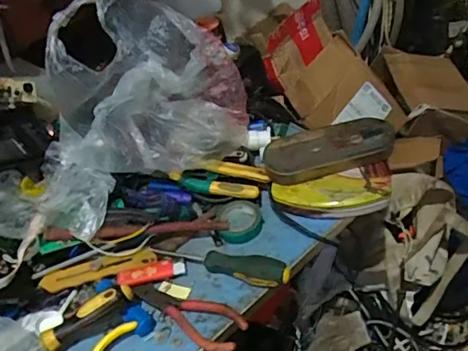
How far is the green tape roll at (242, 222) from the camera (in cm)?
67.1
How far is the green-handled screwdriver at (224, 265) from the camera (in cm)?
61.6
